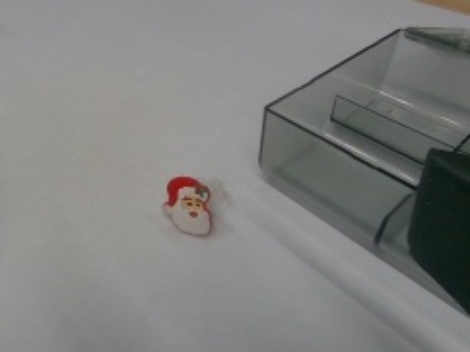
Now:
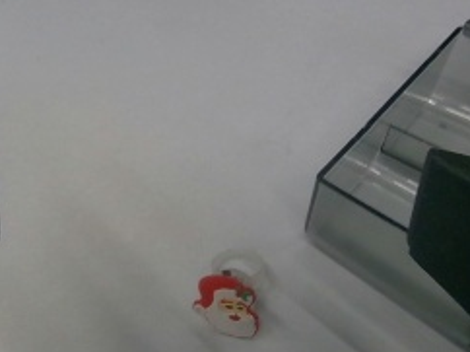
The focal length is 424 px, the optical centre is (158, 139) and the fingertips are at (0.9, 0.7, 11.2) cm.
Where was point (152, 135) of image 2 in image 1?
[146, 103]
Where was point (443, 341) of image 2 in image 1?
[356, 246]
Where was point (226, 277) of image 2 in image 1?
[188, 177]
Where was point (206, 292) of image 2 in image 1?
[173, 192]
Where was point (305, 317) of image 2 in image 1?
[253, 228]
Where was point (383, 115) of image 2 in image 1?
[328, 77]
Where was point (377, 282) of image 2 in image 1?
[313, 204]
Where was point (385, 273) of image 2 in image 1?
[321, 200]
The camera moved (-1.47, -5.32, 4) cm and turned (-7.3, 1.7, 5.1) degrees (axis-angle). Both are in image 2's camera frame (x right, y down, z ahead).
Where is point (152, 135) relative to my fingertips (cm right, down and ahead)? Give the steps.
Same point in image 1: (146, 103)
Lens distortion: small
Without the rotation = (146, 103) rotated by (7.3, -1.7, -5.1) degrees = (127, 49)
Disparity in y = 49 - 135 = -86 px
Pixels from centre = 49 - 139 = -90 px
Depth = (focal length · move down - pixels from centre · move ahead) / disparity = (424 · (-5.32) - (-90) · 4) / (-86) = (-2255.68 - (-360)) / (-86) = -1895.68 / (-86) = 22.0 cm
Right of the camera = (x - centre x) · depth / focal length = (152 - 158) · 22.0 / 424 = -0.3 cm
Down from the camera = (y - centre y) · depth / focal length = (135 - 139) · 22.0 / 424 = -0.2 cm
Offset = (right, down, depth) - fingertips = (-0.3, -0.2, 22.0) - (0.9, 0.7, 11.2) = (-1.2, -0.9, 10.8) cm
Between the fingers? no
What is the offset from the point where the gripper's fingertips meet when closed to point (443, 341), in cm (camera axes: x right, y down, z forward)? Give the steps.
Same point in image 1: (356, 246)
Lens distortion: small
Without the rotation = (356, 246) rotated by (7.3, -1.7, -5.1) degrees = (343, 172)
Disparity in y = 172 - 341 = -169 px
Pixels from centre = 172 - 139 = 33 px
Depth = (focal length · move down - pixels from centre · move ahead) / disparity = (424 · (-5.32) - 33 · 4) / (-169) = (-2255.68 - 132) / (-169) = -2387.68 / (-169) = 14.1 cm
Right of the camera = (x - centre x) · depth / focal length = (443 - 158) · 14.1 / 424 = 9.5 cm
Down from the camera = (y - centre y) · depth / focal length = (341 - 139) · 14.1 / 424 = 6.7 cm
Offset = (right, down, depth) - fingertips = (9.5, 6.7, 14.1) - (0.9, 0.7, 11.2) = (8.6, 6.0, 2.9) cm
Between the fingers? no
